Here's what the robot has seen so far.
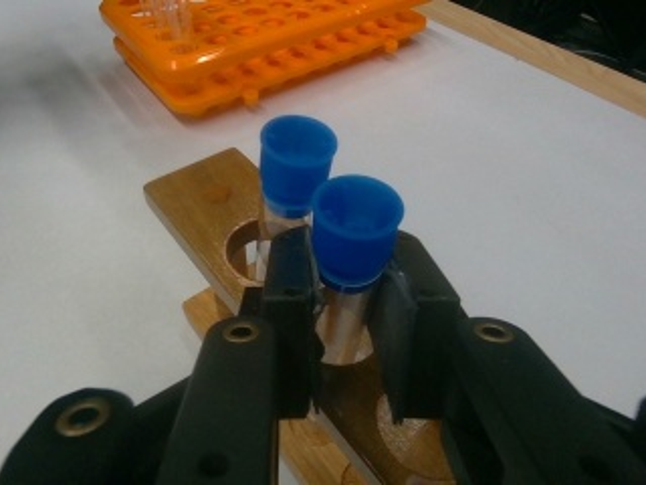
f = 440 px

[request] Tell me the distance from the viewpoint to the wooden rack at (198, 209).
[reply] 13.1 centimetres.
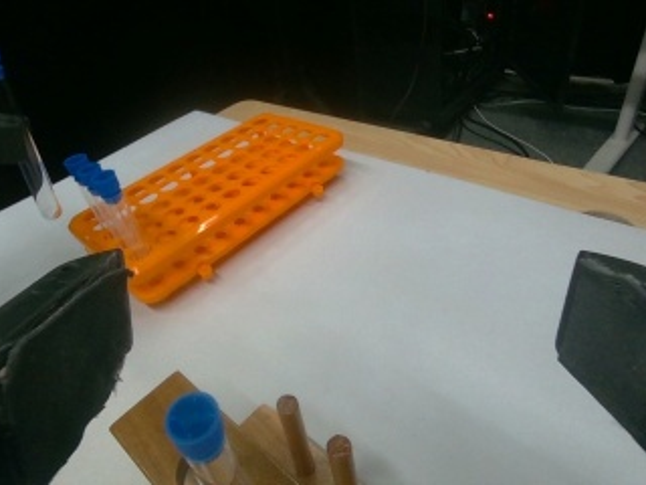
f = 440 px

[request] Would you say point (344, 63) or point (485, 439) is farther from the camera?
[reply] Point (344, 63).
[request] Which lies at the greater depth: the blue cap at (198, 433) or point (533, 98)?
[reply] Point (533, 98).
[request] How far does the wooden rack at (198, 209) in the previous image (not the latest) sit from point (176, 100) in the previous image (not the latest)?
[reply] 18.1 centimetres.
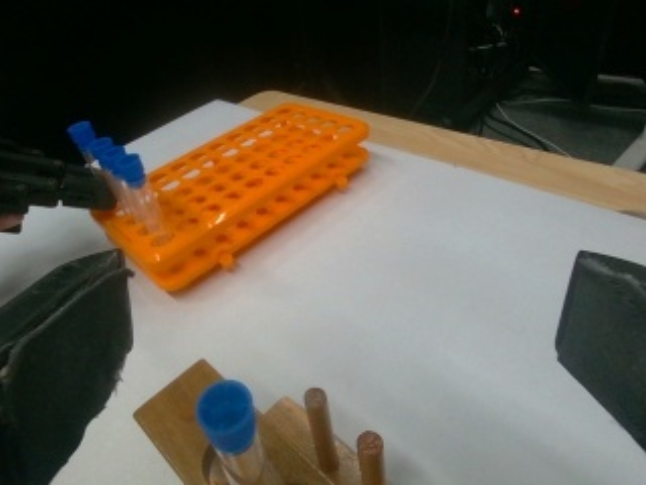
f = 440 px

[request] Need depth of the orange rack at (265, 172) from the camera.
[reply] 37.4 centimetres.
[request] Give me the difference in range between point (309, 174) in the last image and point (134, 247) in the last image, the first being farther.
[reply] 6.4 centimetres.
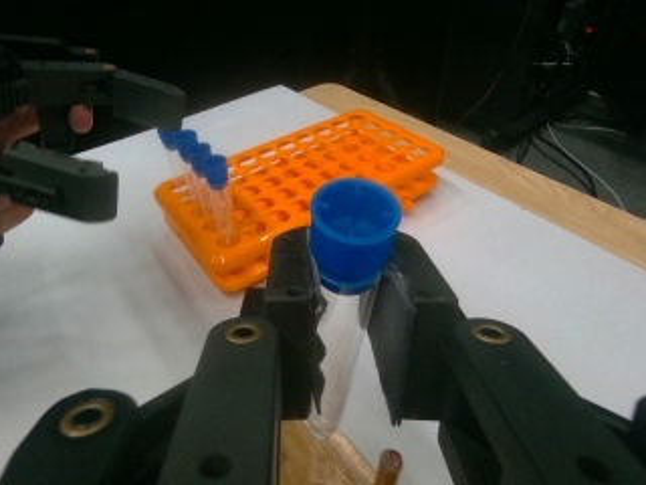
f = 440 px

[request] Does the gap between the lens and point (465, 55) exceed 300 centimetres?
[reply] No.
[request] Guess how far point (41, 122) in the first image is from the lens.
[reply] 29.3 centimetres.
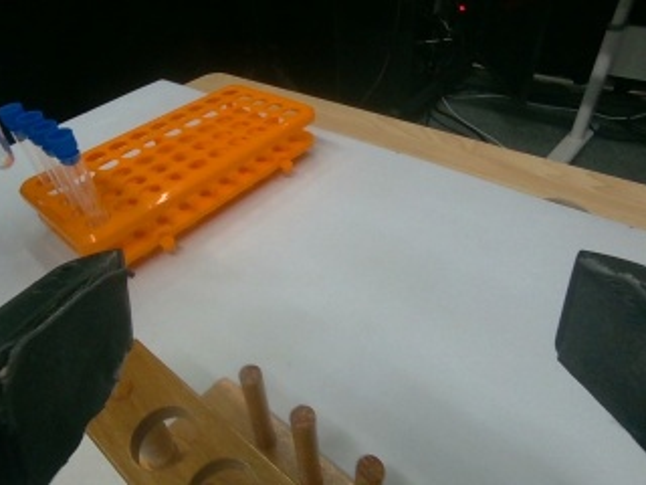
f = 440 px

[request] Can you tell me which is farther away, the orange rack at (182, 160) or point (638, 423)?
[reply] The orange rack at (182, 160).
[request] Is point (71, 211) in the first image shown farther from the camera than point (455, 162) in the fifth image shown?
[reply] No.
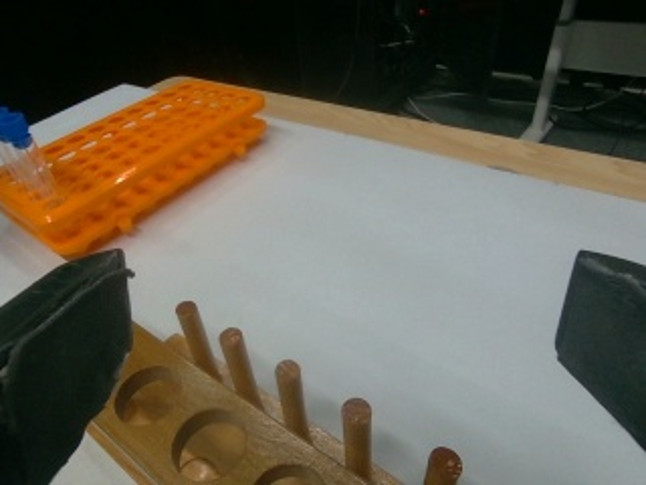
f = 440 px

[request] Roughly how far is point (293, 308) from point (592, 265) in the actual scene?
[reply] 21.9 centimetres.
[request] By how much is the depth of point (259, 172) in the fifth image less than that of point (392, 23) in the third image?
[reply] 103.9 centimetres.
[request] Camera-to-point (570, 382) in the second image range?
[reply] 25.3 centimetres.
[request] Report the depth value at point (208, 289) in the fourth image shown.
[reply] 34.8 centimetres.
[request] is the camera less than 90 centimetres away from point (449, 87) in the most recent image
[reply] No.
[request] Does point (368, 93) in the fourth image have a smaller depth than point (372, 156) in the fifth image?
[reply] No.
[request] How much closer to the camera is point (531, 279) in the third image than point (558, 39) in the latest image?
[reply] 111.4 centimetres.
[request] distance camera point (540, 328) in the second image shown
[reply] 28.3 centimetres.
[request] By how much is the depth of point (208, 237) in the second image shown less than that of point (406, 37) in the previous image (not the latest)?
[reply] 115.9 centimetres.
